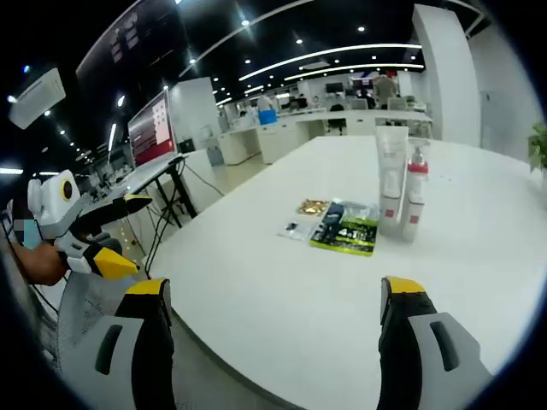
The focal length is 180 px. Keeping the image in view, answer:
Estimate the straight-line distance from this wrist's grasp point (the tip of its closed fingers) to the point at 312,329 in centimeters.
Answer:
12.8

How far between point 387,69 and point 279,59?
3433mm

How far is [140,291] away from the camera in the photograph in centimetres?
7.5

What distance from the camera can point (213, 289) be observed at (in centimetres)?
27.6

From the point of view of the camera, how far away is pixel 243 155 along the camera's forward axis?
12.746ft

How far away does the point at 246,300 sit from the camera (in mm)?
249

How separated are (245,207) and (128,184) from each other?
1.299 feet

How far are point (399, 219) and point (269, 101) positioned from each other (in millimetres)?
5109

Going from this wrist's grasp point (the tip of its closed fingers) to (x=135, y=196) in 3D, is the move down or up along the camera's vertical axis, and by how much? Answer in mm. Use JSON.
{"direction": "up", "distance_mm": 63}

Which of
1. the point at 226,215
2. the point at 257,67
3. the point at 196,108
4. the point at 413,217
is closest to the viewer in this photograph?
the point at 413,217

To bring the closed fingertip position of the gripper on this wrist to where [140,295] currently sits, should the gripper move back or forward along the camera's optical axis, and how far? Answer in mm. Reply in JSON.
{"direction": "back", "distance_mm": 56}

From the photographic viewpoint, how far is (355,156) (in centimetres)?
67.4

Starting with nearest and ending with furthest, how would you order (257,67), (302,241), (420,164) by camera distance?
(420,164) < (302,241) < (257,67)

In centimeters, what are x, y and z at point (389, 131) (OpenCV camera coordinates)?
(17.8, -10.9, 22.8)

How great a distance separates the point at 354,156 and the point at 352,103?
12.323 ft

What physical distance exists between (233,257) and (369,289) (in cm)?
25.4

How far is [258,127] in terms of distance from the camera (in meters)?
2.987

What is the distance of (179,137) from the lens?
4.091 metres

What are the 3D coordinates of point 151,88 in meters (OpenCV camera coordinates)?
(-3.184, -2.921, 3.141)

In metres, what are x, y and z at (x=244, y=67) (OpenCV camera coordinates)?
(-0.909, -3.982, 4.248)

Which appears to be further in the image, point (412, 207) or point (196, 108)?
point (196, 108)

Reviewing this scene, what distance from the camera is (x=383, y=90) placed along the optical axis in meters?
2.922

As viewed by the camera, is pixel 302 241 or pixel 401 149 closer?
pixel 401 149

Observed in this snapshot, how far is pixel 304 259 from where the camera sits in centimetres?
29.9

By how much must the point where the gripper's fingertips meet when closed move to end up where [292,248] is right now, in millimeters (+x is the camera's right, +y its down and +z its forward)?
(21, 32, 203)

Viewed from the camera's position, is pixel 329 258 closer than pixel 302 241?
Yes

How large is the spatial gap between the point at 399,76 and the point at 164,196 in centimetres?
646.5
